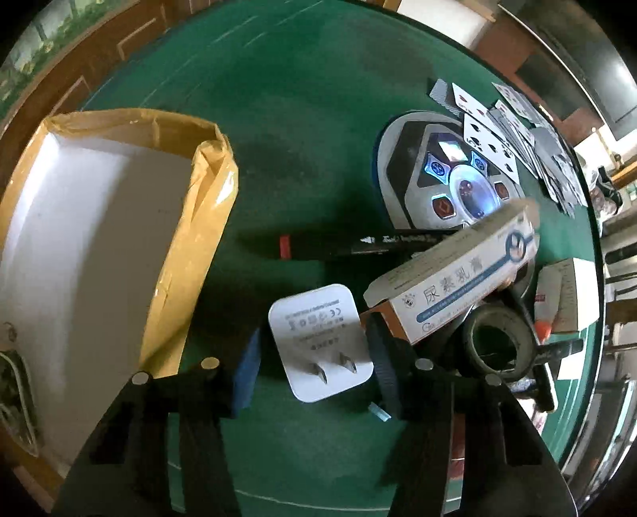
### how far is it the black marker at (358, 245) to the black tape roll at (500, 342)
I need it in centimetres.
12.3 cm

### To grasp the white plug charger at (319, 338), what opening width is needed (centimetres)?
3.6 cm

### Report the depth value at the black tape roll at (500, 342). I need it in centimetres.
12.7 cm

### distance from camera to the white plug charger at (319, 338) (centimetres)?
9.6 cm

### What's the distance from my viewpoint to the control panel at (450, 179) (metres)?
0.173 m

